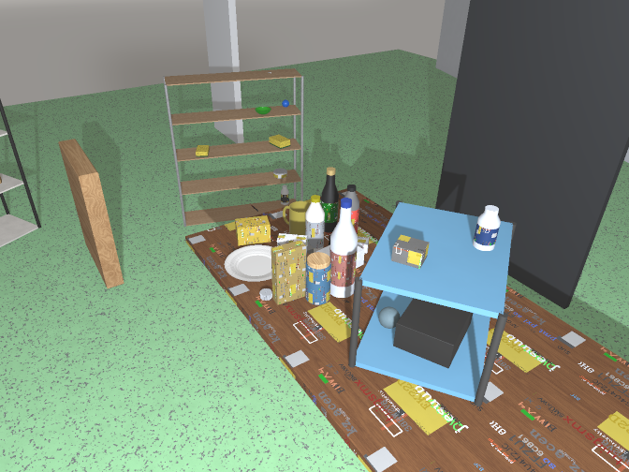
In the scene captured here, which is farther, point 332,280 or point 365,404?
point 332,280

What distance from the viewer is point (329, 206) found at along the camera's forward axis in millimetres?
1696

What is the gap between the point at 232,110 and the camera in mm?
2801

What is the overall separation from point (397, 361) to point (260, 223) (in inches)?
26.84

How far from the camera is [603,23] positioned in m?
1.86

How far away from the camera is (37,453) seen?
165.7 cm

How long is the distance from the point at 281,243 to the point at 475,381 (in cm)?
61.5

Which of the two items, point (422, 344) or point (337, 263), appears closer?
point (422, 344)

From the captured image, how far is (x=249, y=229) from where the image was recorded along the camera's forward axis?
5.404 feet

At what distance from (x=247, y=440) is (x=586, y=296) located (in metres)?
1.76

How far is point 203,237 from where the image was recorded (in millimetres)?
1711

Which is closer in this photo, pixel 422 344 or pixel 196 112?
pixel 422 344

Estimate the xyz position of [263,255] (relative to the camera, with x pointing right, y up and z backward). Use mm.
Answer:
(-167, -63, -1616)

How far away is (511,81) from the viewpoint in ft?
7.37

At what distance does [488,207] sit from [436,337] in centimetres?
32.8

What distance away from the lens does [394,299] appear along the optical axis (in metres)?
1.42

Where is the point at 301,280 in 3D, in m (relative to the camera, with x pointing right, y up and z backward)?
(-0.036, -0.127, -1.411)
